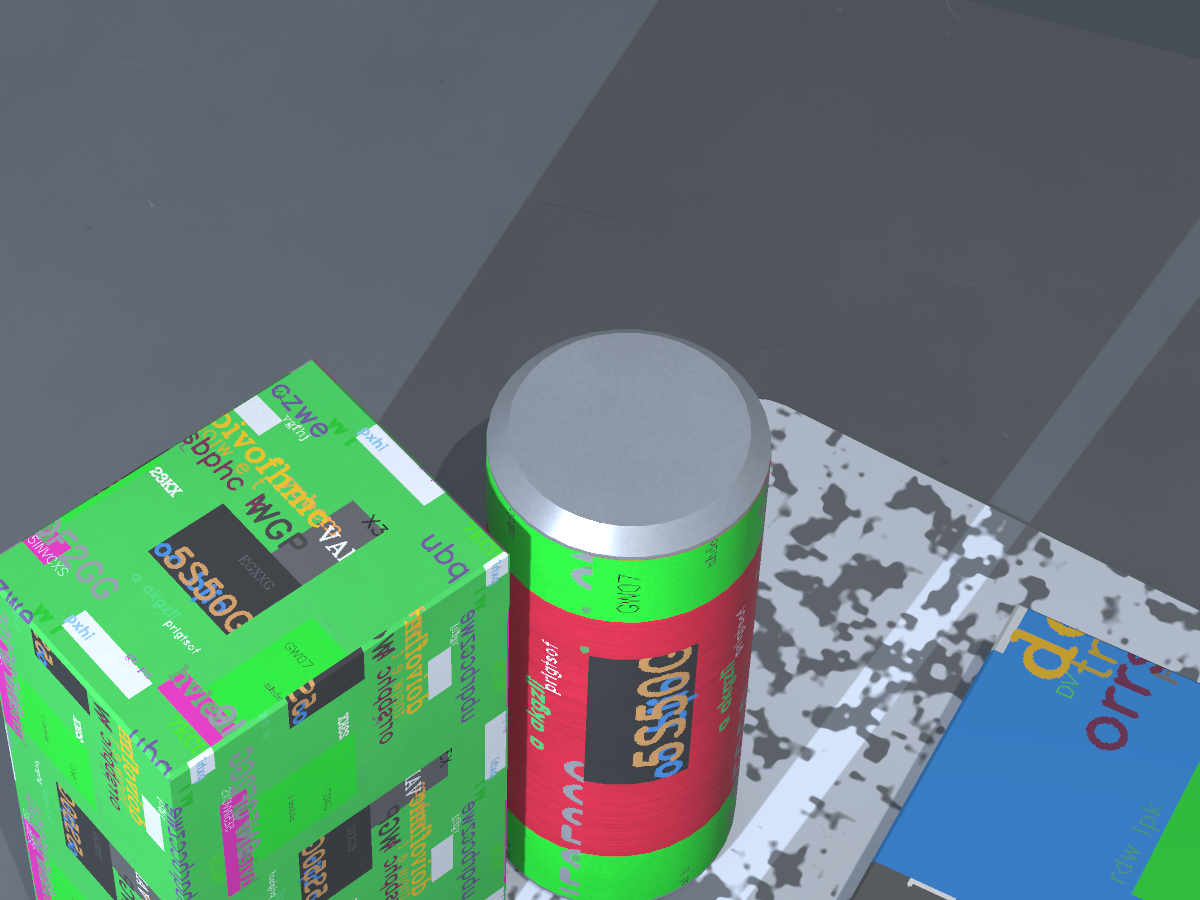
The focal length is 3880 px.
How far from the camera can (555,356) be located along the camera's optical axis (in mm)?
727

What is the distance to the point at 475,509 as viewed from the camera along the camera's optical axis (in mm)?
872

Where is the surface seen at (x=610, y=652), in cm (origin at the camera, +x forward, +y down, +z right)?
(73.0, 3.8, 0.2)

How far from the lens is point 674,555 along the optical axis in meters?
0.707

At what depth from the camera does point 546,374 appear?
725 millimetres

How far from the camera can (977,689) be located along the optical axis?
0.757m

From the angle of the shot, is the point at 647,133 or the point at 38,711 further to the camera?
the point at 647,133

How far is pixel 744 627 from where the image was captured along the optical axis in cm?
74.9

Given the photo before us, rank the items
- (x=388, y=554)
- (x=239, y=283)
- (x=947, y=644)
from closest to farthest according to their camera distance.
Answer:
(x=388, y=554)
(x=947, y=644)
(x=239, y=283)

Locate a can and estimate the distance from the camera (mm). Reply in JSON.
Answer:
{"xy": [626, 606], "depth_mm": 718}

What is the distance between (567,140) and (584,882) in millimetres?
215

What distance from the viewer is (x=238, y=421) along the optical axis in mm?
721

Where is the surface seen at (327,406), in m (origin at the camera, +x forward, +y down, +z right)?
(0.724, -0.008, -0.051)

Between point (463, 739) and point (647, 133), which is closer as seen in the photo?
point (463, 739)

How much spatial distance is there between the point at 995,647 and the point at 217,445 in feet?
0.525

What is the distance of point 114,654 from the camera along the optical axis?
689 mm

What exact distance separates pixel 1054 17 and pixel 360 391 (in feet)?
3.572

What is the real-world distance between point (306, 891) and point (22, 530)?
16.0 cm
